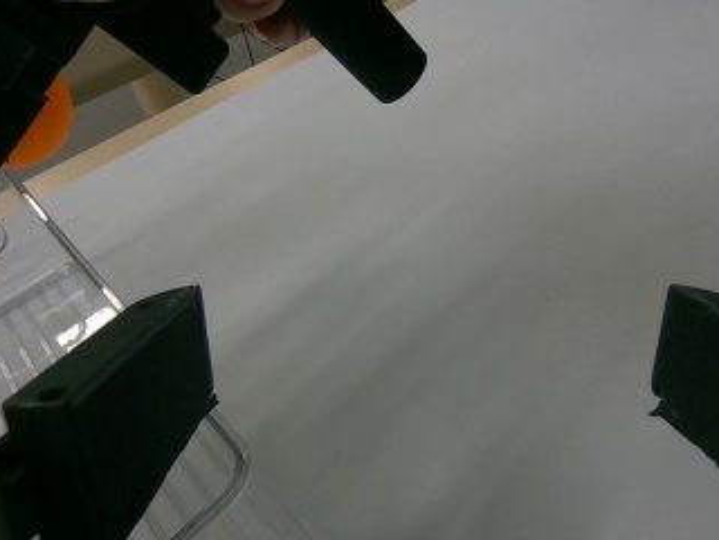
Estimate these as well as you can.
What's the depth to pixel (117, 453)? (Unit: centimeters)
6.8 cm.
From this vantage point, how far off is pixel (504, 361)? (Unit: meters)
0.212 m.
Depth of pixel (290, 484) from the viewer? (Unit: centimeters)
19.1 cm.
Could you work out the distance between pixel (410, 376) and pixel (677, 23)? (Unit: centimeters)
44.3 cm.
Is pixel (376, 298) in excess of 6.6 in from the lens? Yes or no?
Yes.
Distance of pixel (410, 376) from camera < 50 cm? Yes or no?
Yes.
